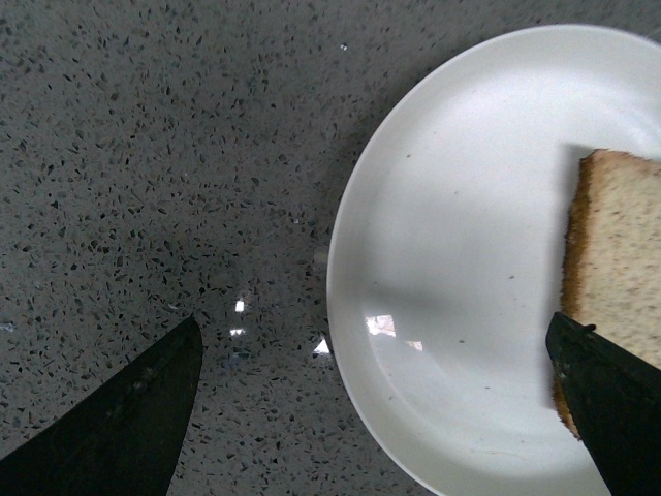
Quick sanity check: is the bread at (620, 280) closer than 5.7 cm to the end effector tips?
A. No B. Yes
A
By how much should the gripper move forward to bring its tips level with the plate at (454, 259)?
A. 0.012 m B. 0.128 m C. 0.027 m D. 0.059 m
D
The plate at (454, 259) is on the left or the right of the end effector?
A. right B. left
A
